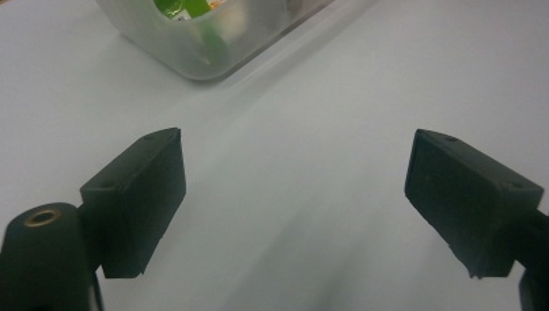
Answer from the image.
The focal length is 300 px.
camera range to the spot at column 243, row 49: 20cm
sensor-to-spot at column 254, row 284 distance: 13cm
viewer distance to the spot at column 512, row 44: 21cm
